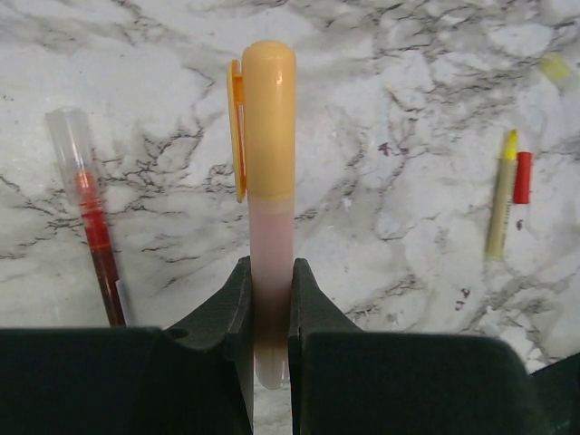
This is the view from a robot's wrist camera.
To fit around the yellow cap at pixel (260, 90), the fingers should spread 1.8 cm.
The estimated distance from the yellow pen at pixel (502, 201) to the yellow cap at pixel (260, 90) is 25.7 cm.
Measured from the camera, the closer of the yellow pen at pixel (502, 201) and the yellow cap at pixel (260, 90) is the yellow cap.
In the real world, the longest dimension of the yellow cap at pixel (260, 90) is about 4.0 cm.
